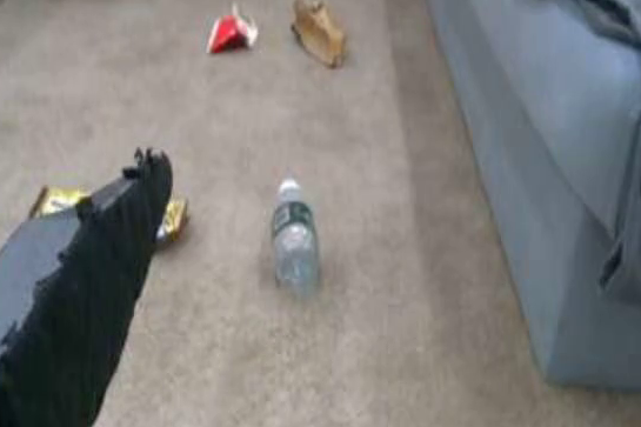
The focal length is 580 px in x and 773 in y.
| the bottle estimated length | 14.9 centimetres |
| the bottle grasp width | 5.6 centimetres |
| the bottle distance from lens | 71.2 centimetres |
